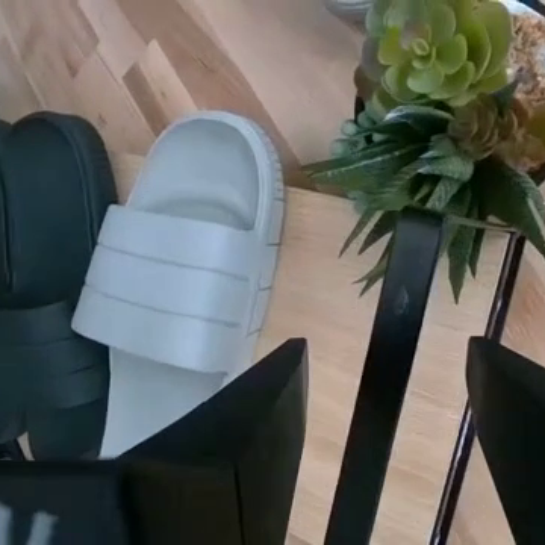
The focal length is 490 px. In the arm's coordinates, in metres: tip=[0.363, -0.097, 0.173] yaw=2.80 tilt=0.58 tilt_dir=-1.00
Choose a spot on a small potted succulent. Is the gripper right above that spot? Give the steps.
Small potted succulent: pixel (460, 61)
Where the gripper would land: (519, 302)
Gap right in the picture ≈ -0.012 m
Gap up in the picture ≈ 0.104 m
Picture right, in the arm's axes = (cos(yaw), sin(yaw)) = (cos(2.80), sin(2.80)) = (-0.942, 0.335)
Picture up, in the arm's axes = (-sin(yaw), cos(yaw)) = (-0.335, -0.942)
Move = gap right × picture right + gap up × picture up = -0.012 × (-0.942, 0.335) + 0.104 × (-0.335, -0.942) = (-0.024, -0.102) m
New position = tip + move = (0.363, -0.097) + (-0.024, -0.102) = (0.339, -0.199) m
Length of the move = √((-0.024)² + (-0.102)²) = 0.105 m
Lined up (within 0.02 m)? 0.105 ≥ 0.02, so no
